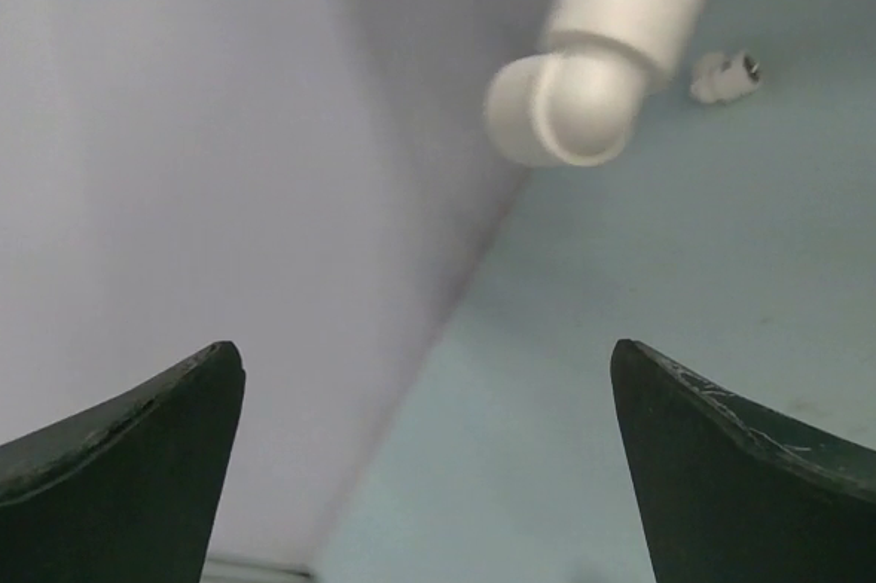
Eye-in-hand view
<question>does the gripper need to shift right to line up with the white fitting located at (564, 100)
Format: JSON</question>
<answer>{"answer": true}</answer>
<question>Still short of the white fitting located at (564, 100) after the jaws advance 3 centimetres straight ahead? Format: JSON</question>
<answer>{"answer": true}</answer>
